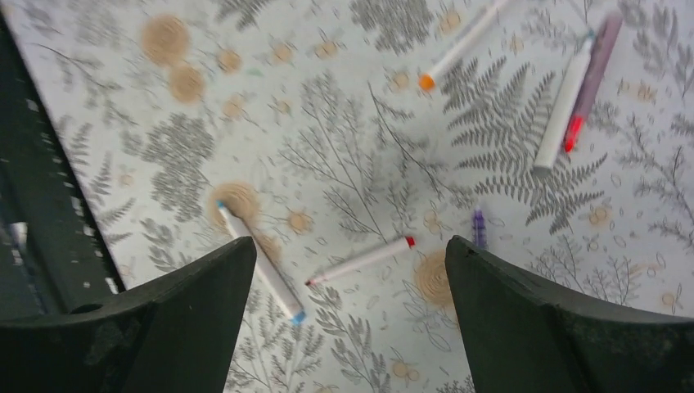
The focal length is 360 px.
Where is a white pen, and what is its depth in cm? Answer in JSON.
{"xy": [562, 110], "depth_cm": 25.3}
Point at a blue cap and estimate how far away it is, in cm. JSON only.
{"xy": [299, 317], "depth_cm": 26.6}
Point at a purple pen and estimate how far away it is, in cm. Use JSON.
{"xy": [606, 38], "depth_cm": 25.1}
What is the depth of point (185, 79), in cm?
28.1
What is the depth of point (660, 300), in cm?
25.6
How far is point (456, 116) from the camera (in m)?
0.27
